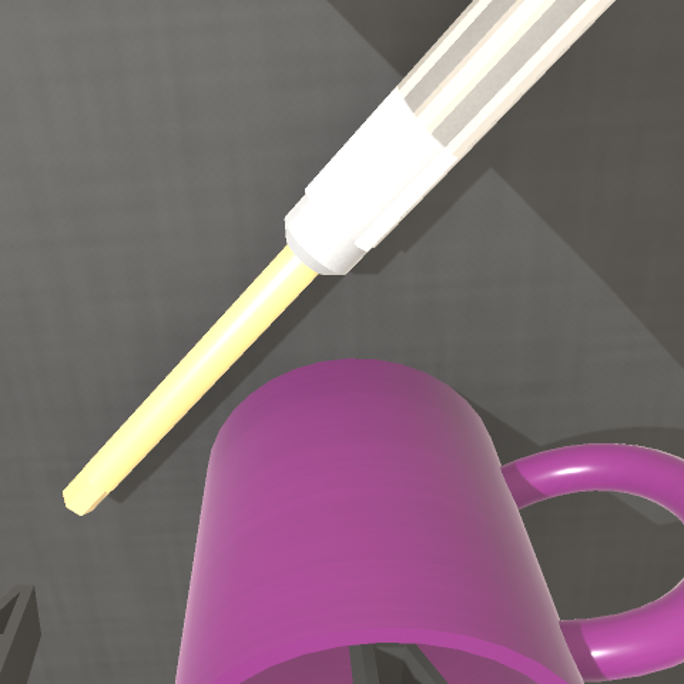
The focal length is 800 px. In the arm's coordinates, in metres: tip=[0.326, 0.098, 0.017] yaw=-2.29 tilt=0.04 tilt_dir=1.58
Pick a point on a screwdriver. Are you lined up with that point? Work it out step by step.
Screwdriver: at (362, 197)
Spot straight below the gripper: (219, 433)
Error right in the picture ≈ 0.027 m
Error up in the picture ≈ 0.065 m
Picture right, in the arm's axes = (cos(yaw), sin(yaw)) = (cos(-2.29), sin(-2.29)) = (-0.659, -0.752)
Picture up, in the arm's axes = (-sin(yaw), cos(yaw)) = (0.752, -0.659)
Move = error right × picture right + error up × picture up = 0.027 × (-0.659, -0.752) + 0.065 × (0.752, -0.659) = (0.031, -0.063) m
New position = tip + move = (0.326, 0.098) + (0.031, -0.063) = (0.357, 0.035) m
Length of the move = √(0.031² + (-0.063)²) = 0.070 m
Lined up (within 0.02 m)? 0.070 ≥ 0.02, so no
